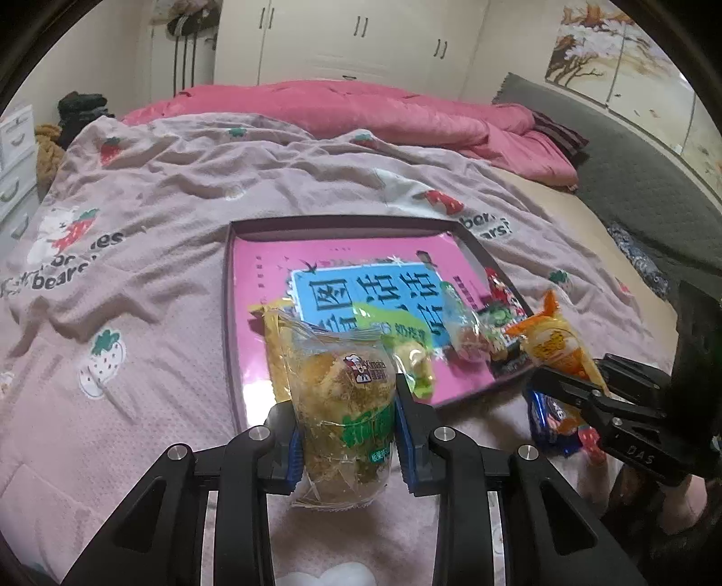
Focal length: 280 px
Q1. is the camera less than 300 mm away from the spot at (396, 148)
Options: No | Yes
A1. No

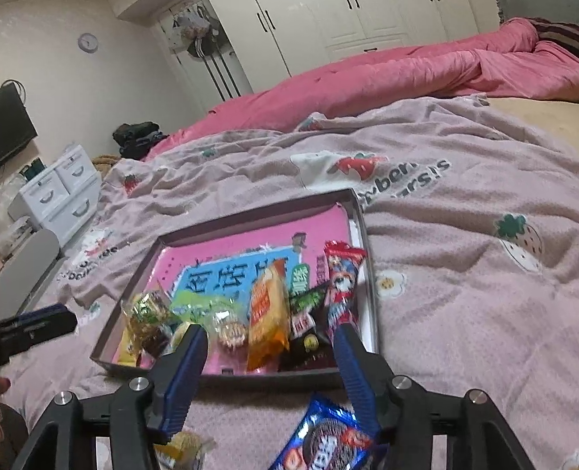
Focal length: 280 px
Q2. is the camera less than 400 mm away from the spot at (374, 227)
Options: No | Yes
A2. Yes

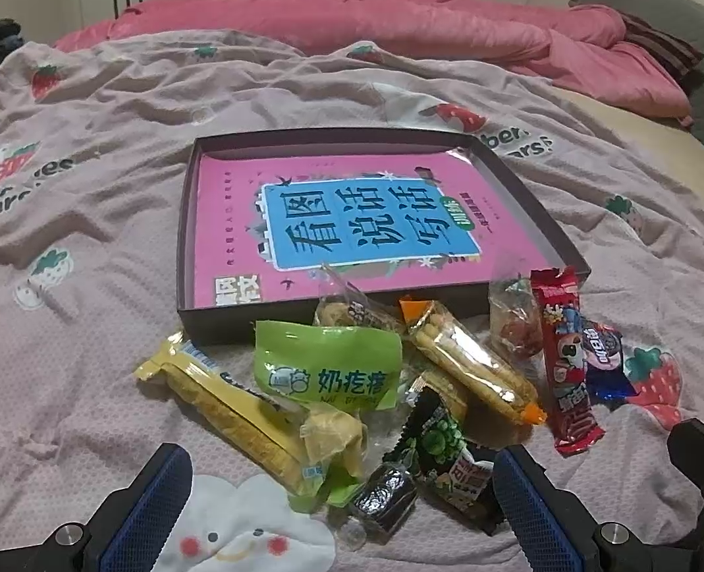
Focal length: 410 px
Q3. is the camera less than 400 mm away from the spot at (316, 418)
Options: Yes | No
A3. Yes

